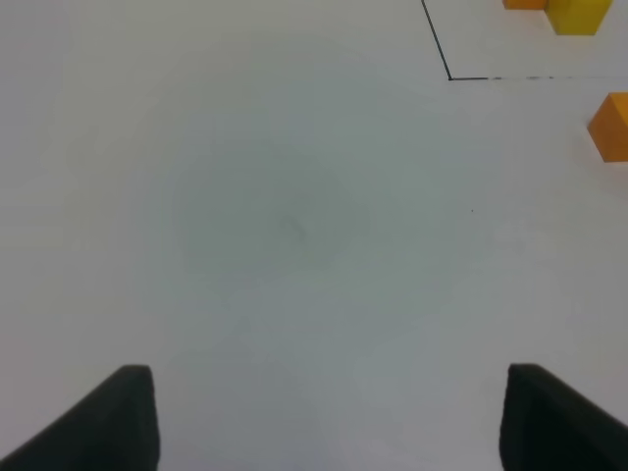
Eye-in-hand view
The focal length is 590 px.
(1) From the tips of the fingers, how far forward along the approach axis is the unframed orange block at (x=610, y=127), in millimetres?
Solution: 360 mm
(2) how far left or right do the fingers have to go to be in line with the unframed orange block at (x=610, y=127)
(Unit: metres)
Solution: 0.225 m right
